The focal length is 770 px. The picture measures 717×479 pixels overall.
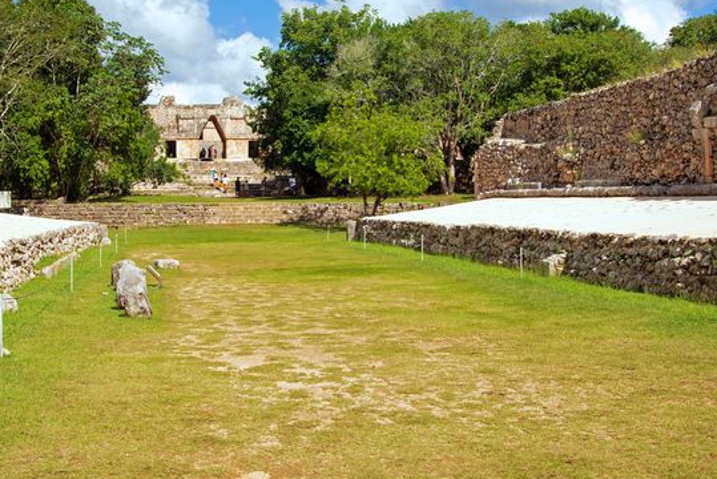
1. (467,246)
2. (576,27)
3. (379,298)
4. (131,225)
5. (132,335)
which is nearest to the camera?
(132,335)

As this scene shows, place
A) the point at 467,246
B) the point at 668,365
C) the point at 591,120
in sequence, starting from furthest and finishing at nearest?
the point at 591,120 → the point at 467,246 → the point at 668,365

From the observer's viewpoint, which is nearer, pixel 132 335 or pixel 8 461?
pixel 8 461

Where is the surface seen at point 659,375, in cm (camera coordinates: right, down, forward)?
(251, 114, 674)

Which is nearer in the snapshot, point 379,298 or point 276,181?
point 379,298

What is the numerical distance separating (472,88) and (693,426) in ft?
142

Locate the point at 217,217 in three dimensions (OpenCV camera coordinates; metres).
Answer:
(-7.39, -1.16, 39.58)

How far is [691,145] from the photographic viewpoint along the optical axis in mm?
17297

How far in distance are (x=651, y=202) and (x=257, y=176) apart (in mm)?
54084

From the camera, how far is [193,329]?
9465 millimetres

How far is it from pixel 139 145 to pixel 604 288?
33.5m

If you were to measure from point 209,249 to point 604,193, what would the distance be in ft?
37.5

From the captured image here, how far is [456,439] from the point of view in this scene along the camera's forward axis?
513 cm

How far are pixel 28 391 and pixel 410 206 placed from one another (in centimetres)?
3412

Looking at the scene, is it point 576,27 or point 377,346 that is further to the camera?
point 576,27

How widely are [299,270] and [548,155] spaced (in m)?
11.0

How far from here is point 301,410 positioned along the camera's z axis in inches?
228

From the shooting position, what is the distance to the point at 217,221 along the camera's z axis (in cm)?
3944

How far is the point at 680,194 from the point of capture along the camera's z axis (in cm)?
1748

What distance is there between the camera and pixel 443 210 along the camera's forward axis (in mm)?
25162

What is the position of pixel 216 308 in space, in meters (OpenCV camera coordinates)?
(-2.13, 1.01, 11.38)

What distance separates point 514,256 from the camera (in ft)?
52.6

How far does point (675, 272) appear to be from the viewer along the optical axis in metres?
10.9
